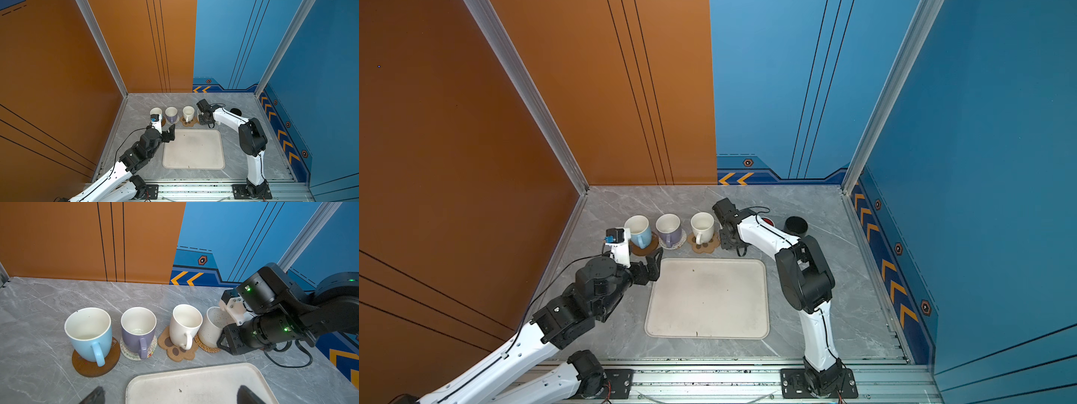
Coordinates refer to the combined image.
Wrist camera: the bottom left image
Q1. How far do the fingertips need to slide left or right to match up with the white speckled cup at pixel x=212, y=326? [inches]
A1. Right 4.5 inches.

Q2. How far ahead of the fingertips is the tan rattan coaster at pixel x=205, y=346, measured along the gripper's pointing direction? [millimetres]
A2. 293 millimetres.

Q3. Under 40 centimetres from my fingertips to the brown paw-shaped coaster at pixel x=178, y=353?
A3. Yes.

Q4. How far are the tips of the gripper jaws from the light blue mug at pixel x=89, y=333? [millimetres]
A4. 317 millimetres.

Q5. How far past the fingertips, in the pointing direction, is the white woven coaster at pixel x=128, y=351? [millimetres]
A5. 237 millimetres.

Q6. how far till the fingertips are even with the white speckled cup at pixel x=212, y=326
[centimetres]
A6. 26.5 centimetres.

